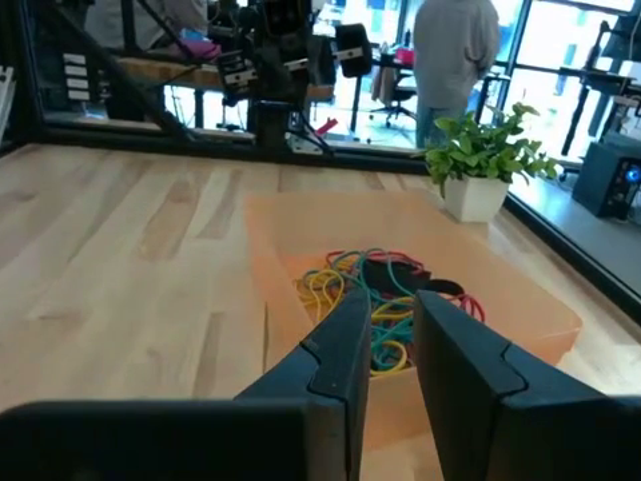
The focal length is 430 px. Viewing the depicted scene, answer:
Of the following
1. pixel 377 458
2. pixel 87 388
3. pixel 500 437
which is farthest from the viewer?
pixel 87 388

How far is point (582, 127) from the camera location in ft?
11.703

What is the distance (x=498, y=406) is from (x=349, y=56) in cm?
53.0

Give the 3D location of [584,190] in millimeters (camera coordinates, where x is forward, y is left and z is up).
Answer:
(3239, -2071, 394)

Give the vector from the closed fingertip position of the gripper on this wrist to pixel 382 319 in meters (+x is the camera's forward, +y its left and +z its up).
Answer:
(0.229, -0.028, -0.043)

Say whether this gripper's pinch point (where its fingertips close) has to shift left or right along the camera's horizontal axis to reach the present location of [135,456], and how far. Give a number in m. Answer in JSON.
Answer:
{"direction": "left", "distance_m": 0.035}

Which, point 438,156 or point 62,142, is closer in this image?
point 438,156

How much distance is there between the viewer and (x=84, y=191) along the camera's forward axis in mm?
558

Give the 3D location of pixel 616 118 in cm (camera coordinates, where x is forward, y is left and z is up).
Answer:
(335.9, -243.4, 100.8)

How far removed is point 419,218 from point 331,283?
135 millimetres

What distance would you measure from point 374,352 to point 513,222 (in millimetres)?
406

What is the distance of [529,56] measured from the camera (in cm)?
393.1

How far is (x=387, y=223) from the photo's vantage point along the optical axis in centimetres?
48.2

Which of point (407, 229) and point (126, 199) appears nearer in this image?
point (407, 229)

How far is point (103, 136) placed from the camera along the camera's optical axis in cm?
69.6

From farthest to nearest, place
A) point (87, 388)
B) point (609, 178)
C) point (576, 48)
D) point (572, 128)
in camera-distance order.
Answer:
point (576, 48) > point (572, 128) > point (609, 178) > point (87, 388)

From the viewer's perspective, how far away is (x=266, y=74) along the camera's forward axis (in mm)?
539

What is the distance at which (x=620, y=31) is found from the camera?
3.283m

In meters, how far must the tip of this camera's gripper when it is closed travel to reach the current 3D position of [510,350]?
0.038

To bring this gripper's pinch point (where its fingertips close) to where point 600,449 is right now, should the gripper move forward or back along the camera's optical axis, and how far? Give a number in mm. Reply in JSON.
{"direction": "back", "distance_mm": 69}

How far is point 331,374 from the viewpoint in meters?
0.064

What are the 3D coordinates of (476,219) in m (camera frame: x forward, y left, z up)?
(0.592, -0.217, 0.029)

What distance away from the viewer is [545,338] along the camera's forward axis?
269 mm

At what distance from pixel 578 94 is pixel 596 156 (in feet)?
2.320

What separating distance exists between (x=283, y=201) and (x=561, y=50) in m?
4.495

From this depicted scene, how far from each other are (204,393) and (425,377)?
0.230 m

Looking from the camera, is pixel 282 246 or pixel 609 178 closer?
pixel 282 246
